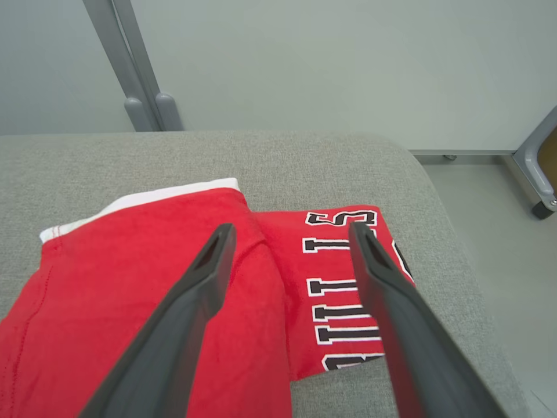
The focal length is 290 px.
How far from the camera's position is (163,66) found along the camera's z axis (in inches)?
20.16

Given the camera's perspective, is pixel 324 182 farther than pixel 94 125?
No

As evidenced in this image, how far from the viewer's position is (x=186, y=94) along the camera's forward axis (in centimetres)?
56.1

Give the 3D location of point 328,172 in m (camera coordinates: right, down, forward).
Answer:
(0.050, -0.037, 0.289)

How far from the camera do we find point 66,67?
1.635ft

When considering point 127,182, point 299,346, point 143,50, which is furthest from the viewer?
point 143,50

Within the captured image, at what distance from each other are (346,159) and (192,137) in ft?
0.528

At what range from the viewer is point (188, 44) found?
0.483 meters

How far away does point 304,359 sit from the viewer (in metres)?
0.179

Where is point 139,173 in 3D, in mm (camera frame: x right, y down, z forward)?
(-126, -32, 260)

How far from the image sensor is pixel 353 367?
190mm

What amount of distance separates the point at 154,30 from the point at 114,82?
0.439ft

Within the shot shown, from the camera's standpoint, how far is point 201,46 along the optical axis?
486 millimetres

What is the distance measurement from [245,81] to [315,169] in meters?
0.336

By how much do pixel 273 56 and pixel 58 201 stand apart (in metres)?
0.410

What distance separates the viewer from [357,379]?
187 millimetres

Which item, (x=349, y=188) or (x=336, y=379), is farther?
(x=349, y=188)

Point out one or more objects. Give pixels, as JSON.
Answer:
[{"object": "garment", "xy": [141, 302]}, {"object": "wheeled metal frame leg", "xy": [538, 186]}]
